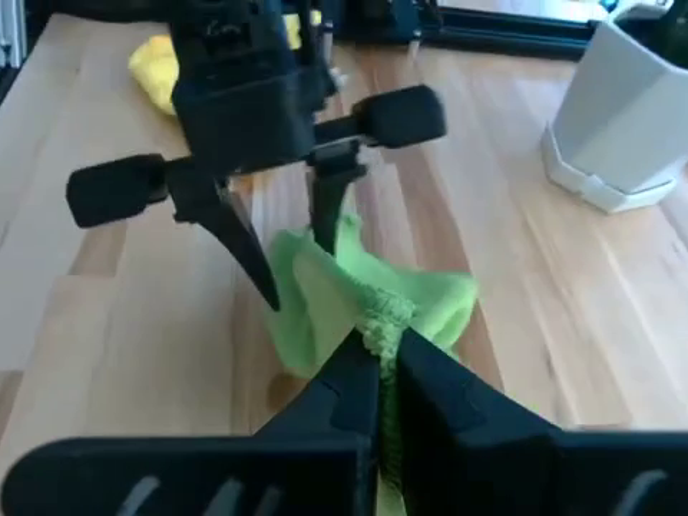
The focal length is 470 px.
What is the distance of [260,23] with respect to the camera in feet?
0.584

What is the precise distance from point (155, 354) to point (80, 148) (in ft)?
0.709

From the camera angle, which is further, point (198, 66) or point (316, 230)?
point (316, 230)

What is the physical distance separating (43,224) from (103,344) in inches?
4.70

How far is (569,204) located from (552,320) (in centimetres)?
14.5

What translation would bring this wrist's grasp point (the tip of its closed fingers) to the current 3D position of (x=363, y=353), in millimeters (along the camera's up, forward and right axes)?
(2, -24, -6)

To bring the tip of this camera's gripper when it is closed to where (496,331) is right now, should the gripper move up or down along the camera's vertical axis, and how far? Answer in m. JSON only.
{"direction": "down", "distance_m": 0.036}

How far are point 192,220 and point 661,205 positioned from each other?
0.463 meters

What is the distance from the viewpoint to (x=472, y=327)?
344 mm

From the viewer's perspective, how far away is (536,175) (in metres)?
0.466

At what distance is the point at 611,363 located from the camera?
34.2 centimetres

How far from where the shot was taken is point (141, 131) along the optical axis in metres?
0.422

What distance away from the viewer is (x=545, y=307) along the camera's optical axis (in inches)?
14.38

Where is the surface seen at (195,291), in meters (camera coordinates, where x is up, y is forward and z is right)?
(-0.024, 0.329, -0.106)

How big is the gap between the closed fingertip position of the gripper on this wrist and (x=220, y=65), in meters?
0.130

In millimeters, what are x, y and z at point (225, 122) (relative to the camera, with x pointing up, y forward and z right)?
(52, 177, -45)

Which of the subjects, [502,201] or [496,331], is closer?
[496,331]

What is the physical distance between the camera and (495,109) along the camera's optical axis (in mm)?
528

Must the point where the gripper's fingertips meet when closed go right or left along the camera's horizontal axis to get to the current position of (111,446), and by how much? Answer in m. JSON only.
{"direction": "left", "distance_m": 0.027}

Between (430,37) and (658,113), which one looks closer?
(658,113)

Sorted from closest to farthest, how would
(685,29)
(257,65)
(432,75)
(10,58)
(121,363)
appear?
(257,65) < (121,363) < (685,29) < (10,58) < (432,75)

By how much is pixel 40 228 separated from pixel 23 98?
6.66 inches

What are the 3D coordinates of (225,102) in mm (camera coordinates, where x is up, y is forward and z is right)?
(58, 173, -44)

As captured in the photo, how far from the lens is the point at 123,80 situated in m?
0.464

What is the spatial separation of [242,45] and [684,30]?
361 mm

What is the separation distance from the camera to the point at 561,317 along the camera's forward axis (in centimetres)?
36.2

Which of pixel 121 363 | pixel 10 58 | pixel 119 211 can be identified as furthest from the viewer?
pixel 10 58
